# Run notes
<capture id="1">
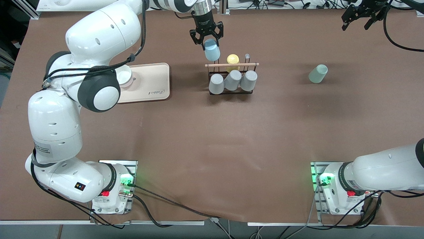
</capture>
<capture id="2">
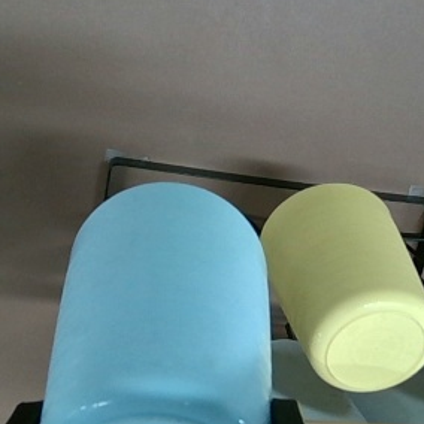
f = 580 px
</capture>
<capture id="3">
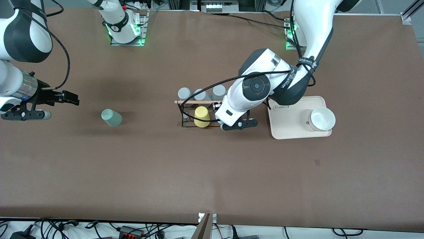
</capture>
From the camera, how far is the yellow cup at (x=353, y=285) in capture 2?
23.9cm

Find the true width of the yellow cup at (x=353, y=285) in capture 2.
6.2cm

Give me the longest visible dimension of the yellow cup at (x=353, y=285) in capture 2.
10.3cm

